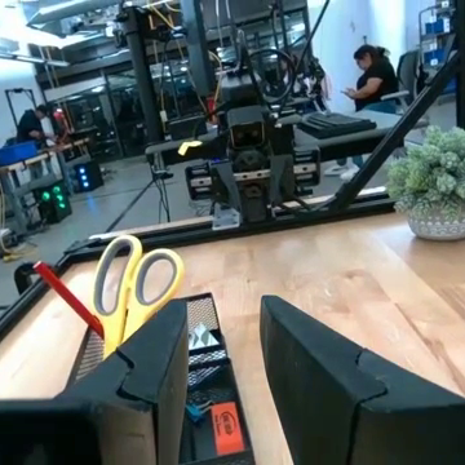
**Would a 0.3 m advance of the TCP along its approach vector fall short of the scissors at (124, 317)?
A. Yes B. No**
B

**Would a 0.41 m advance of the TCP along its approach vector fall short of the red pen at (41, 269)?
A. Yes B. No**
B

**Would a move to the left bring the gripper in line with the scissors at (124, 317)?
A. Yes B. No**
A

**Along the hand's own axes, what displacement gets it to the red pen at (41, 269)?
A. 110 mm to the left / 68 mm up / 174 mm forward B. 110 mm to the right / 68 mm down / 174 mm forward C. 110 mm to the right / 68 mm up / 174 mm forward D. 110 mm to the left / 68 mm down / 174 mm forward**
D

